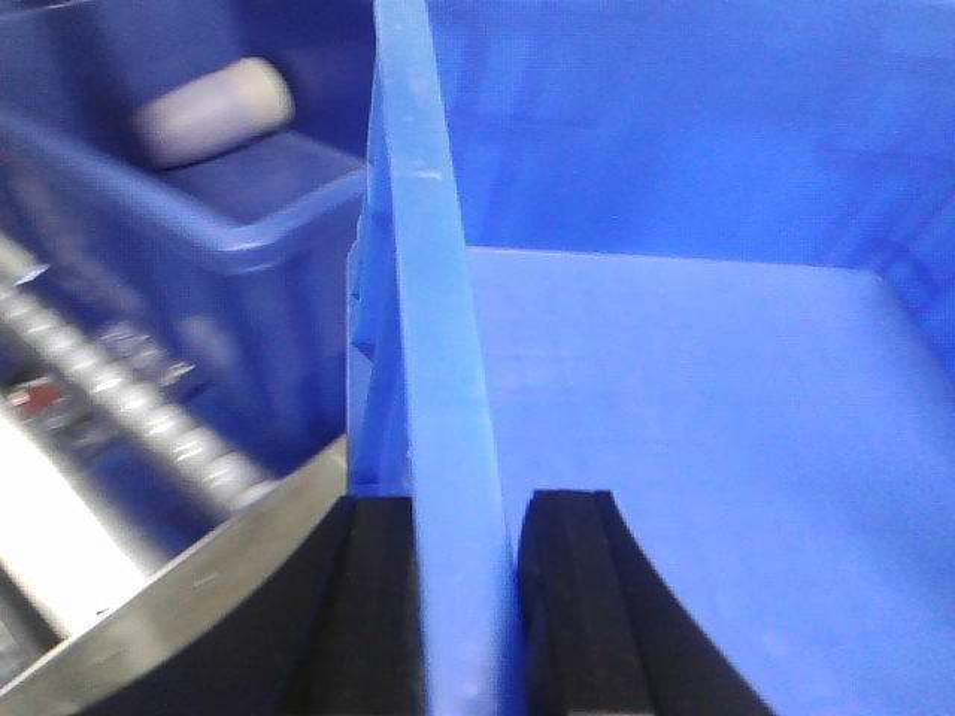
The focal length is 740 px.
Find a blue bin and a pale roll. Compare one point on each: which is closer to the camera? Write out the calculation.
Blue bin: pixel (687, 433), depth ≈ 32.2 cm
Pale roll: pixel (217, 109), depth ≈ 70.1 cm
Compare the depths: 32.2 < 70.1
Answer: blue bin
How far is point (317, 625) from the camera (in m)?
0.078
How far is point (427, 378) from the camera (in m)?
0.105
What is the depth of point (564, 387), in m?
0.335
